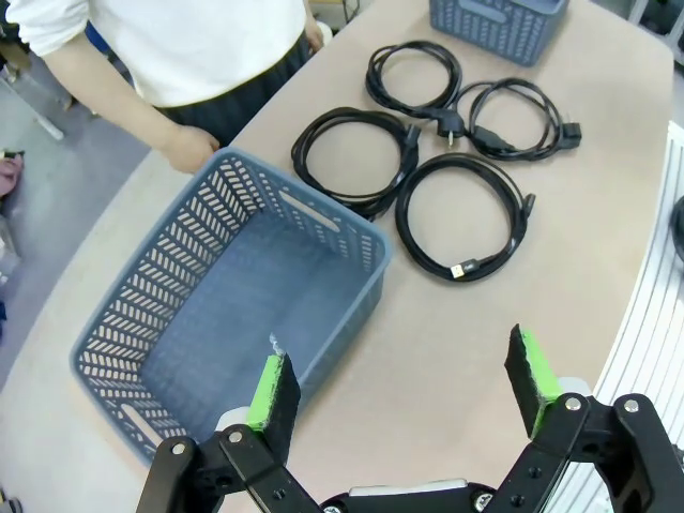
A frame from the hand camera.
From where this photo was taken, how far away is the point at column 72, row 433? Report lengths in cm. 135.5
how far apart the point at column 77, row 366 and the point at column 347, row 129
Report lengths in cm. 46.6
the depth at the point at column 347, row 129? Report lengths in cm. 54.0
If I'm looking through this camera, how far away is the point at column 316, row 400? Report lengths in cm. 41.5
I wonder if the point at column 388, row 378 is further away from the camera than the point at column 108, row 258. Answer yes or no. no
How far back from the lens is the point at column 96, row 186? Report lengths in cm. 182.5
